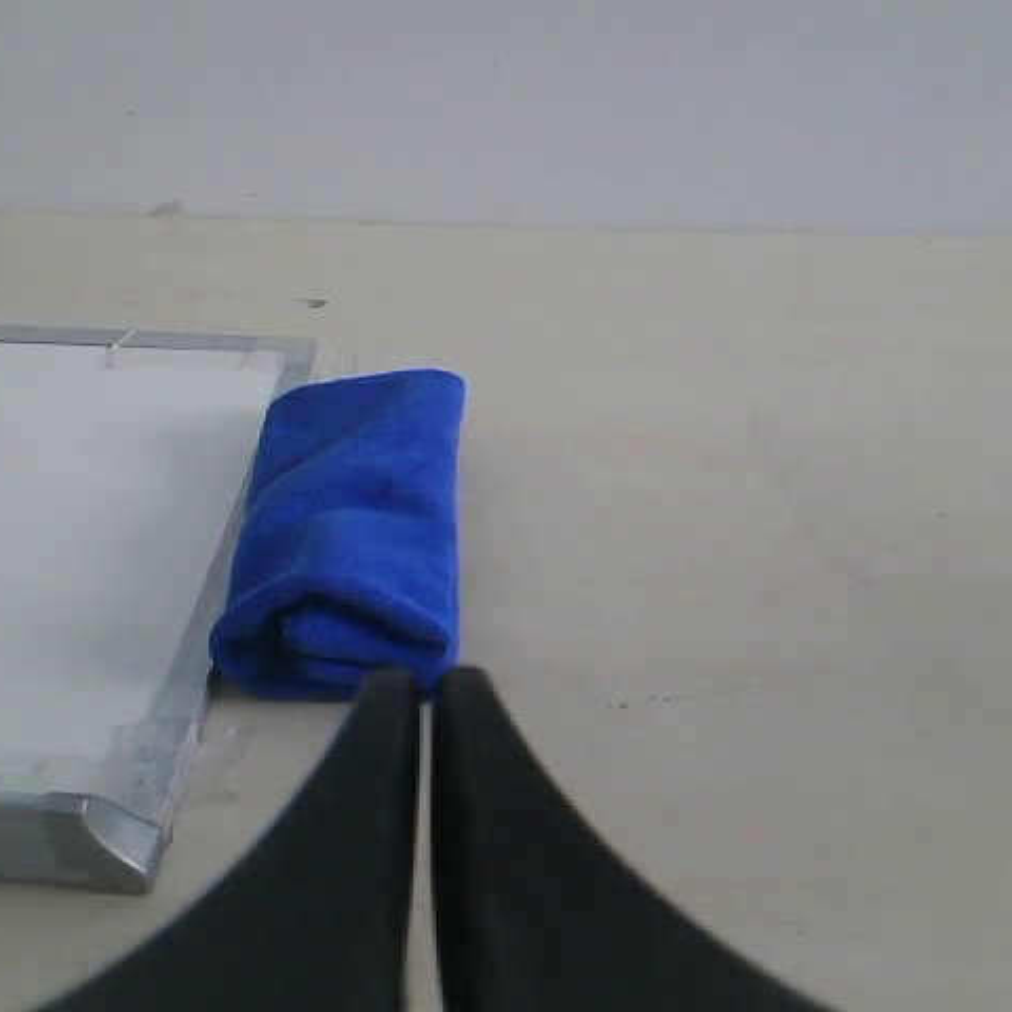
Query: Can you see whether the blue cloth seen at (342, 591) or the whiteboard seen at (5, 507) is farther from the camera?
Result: the whiteboard
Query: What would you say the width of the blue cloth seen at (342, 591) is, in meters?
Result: 0.078 m
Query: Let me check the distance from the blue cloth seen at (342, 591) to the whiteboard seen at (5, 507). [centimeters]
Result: 18.1 cm
